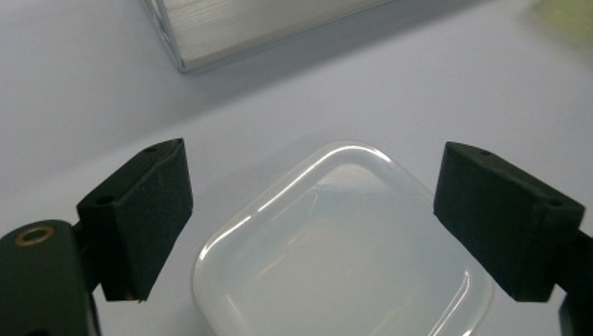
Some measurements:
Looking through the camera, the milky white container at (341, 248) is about 15.3 cm away.
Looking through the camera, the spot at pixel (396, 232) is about 15.9 cm away.
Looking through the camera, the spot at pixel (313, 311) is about 14.0 cm away.
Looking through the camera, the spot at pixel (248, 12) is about 29.1 cm away.
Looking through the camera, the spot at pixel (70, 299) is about 5.1 cm away.
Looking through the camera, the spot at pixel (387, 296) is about 14.5 cm away.
